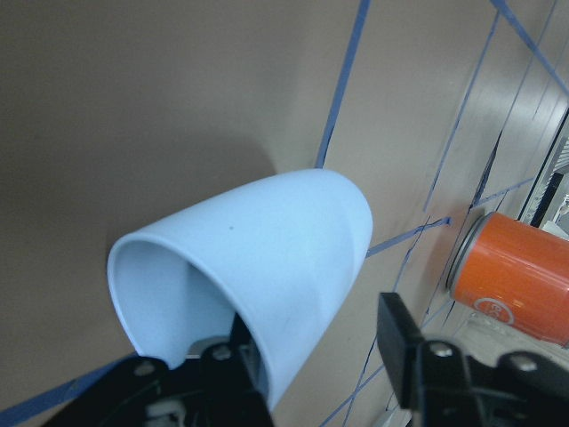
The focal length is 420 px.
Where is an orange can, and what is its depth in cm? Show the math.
Pixel: (510, 266)
Edge pixels: (503, 321), (541, 231)
Span in the image = √((541 − 503)² + (321 − 231)²) = 98 px
Actual span ≈ 16.5 cm
Depth = focal length × actual span / span in the image = 420 × 16.5 / 98 = 70.7 cm
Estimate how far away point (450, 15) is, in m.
0.308
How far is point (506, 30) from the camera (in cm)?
43.1
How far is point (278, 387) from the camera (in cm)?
13.1
